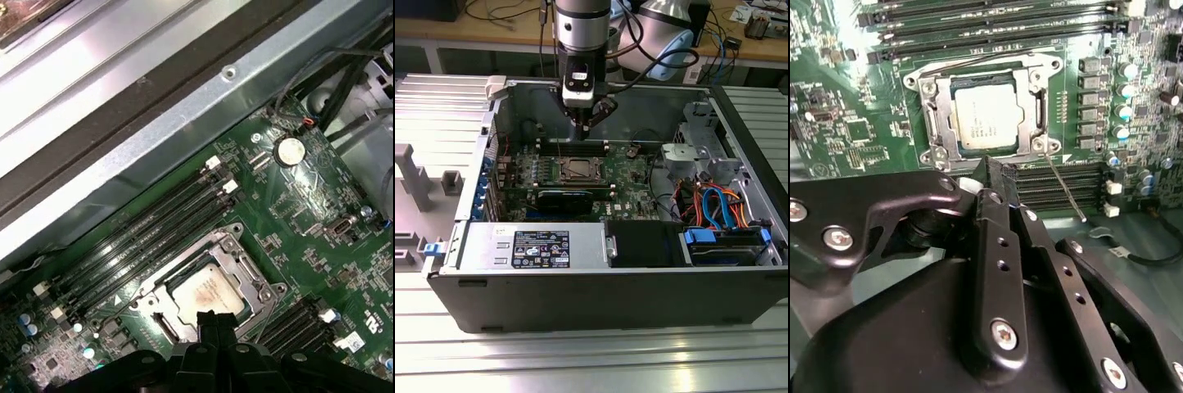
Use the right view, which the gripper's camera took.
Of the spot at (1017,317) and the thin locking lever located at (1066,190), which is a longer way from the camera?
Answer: The thin locking lever located at (1066,190) is further.
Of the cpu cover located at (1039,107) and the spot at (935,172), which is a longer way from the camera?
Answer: The cpu cover located at (1039,107) is further.
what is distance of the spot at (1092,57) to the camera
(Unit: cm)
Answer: Somewhere near 20.5 centimeters.
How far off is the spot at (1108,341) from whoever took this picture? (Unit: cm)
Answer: It's 7.7 centimeters away.
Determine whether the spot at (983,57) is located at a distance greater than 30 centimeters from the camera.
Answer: no
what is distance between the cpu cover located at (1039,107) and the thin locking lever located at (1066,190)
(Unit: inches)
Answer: 2.6 inches or so.
